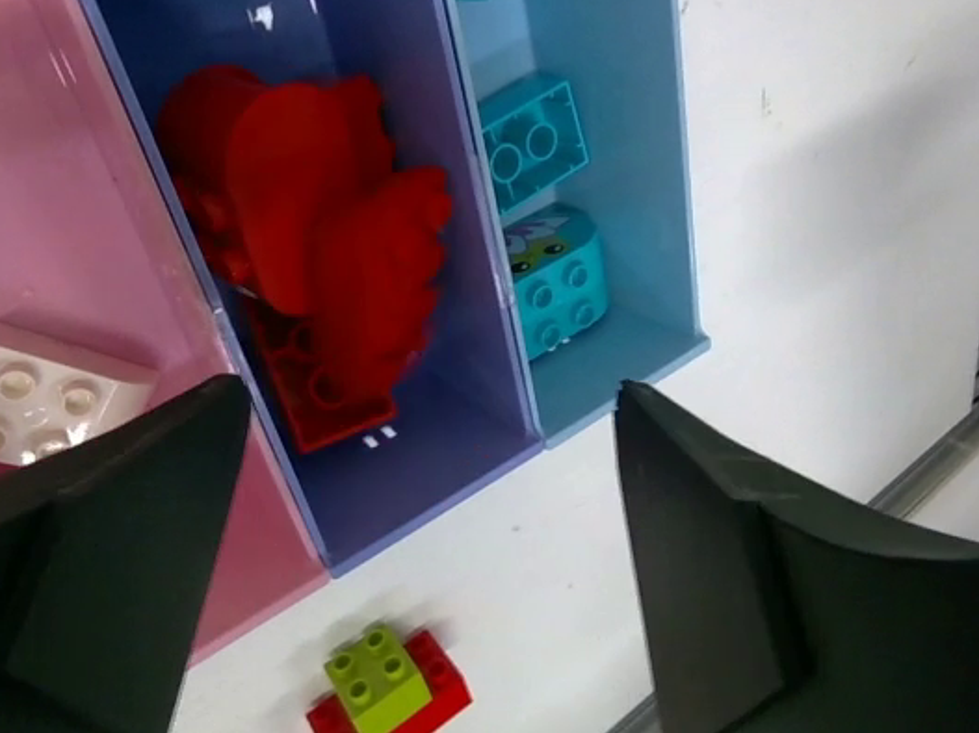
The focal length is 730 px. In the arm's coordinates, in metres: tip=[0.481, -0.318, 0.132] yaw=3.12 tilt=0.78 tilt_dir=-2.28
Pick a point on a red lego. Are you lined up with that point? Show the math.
Red lego: at (329, 722)
Spot straight below the gripper: (316, 320)
Error right in the image ≈ 0.016 m
Error up in the image ≈ -0.194 m
Image right, in the arm's axes = (cos(yaw), sin(yaw)) = (cos(3.12), sin(3.12)) = (-1.000, 0.022)
Image up, in the arm's axes = (-sin(yaw), cos(yaw)) = (-0.022, -1.000)
Move = error right × image right + error up × image up = 0.016 × (-1.000, 0.022) + (-0.194) × (-0.022, -1.000) = (-0.012, 0.194) m
Target = tip + move = (0.481, -0.318) + (-0.012, 0.194) = (0.469, -0.124) m
Length of the move = √((-0.012)² + 0.194²) = 0.194 m
Lined up (within 0.02 m)? 0.194 ≥ 0.02, so no
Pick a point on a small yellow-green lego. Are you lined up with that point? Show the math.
Small yellow-green lego: at (383, 691)
Spot straight below the gripper: (316, 320)
Error right in the image ≈ 0.033 m
Error up in the image ≈ -0.171 m
Image right, in the arm's axes = (cos(yaw), sin(yaw)) = (cos(3.12), sin(3.12)) = (-1.000, 0.022)
Image up, in the arm's axes = (-sin(yaw), cos(yaw)) = (-0.022, -1.000)
Move = error right × image right + error up × image up = 0.033 × (-1.000, 0.022) + (-0.171) × (-0.022, -1.000) = (-0.029, 0.172) m
Target = tip + move = (0.481, -0.318) + (-0.029, 0.172) = (0.452, -0.146) m
Length of the move = √((-0.029)² + 0.172²) = 0.174 m
Lined up (within 0.02 m)? 0.174 ≥ 0.02, so no
